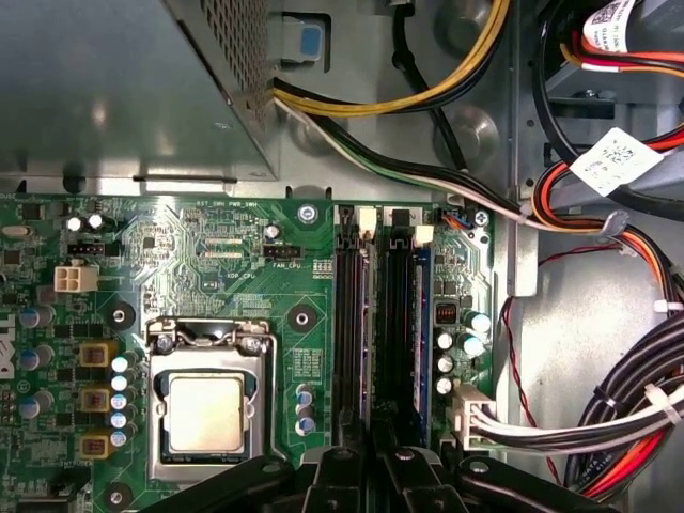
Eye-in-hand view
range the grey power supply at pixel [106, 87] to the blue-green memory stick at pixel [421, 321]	11.9 cm
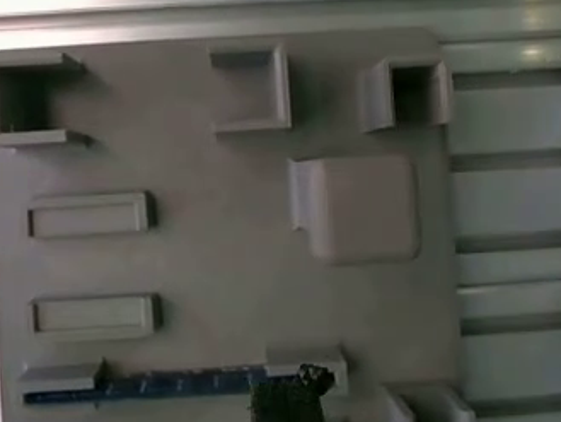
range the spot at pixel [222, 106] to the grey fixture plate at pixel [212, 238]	6.2 cm
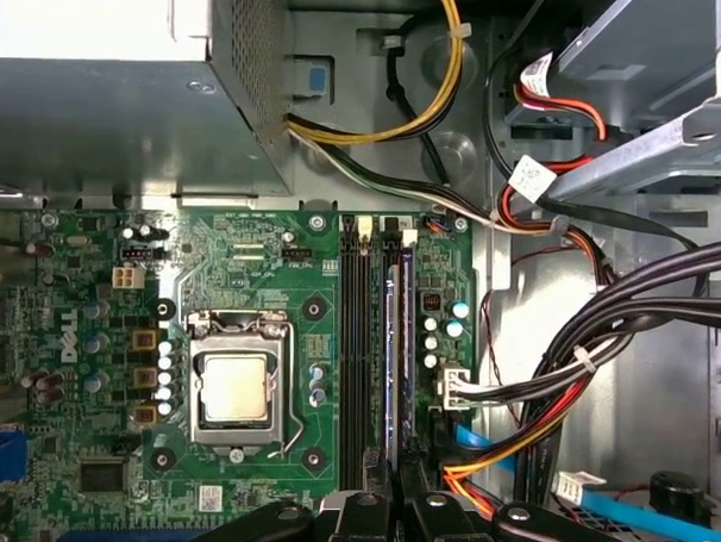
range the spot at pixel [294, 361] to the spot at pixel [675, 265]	16.9 cm
